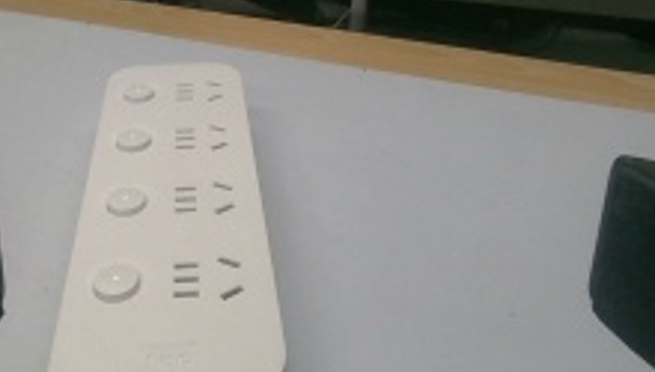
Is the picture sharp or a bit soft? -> A bit soft and grainy
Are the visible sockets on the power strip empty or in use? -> The visible sockets are empty, with nothing plugged in.
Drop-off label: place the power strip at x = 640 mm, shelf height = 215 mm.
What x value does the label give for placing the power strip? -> 640 mm
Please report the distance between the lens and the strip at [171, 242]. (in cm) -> 22.1 cm
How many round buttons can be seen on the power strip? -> Four
